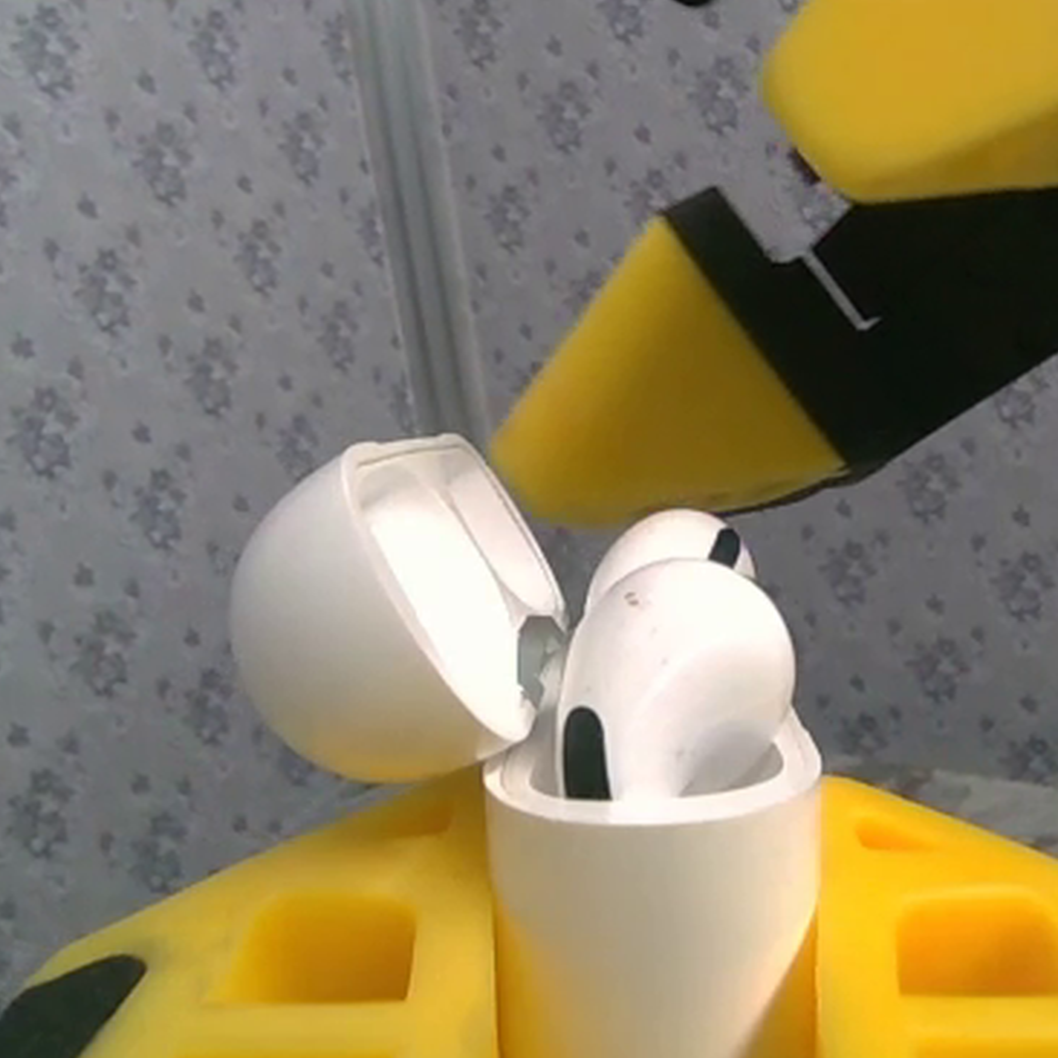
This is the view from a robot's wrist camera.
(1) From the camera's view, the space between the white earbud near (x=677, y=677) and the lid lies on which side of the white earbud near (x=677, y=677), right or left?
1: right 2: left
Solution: 2
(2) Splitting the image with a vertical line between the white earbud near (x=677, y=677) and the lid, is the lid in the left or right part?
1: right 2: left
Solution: 2
